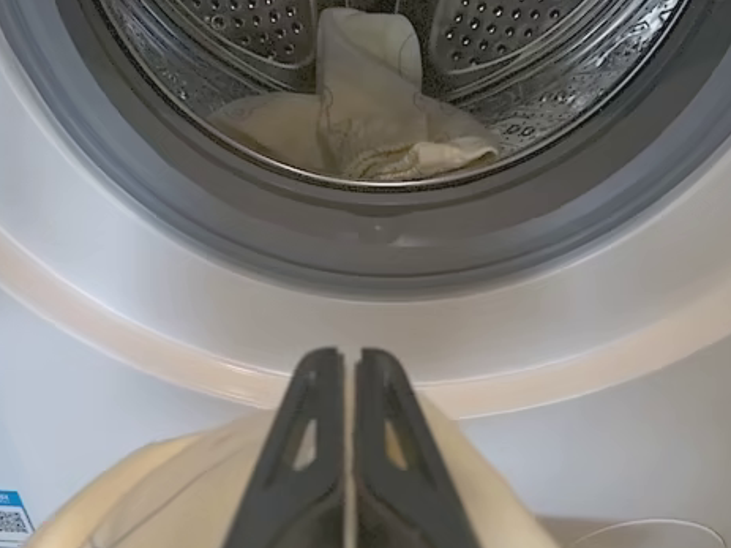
The camera is separated from the point at column 56, row 370 by 418 millimetres.
The point at column 174, row 177 lies at roughly 359 millimetres from the camera.
The depth of the point at column 520, row 420 is 433 millimetres.
The point at column 393, row 324 is at a depth of 415 millimetres.
The point at column 659, row 386 is at a depth of 412 millimetres.
The photo places the point at column 237, row 239 at a depth of 382 millimetres.
Measured from the camera, the point at column 536, row 414 is 429 millimetres away.
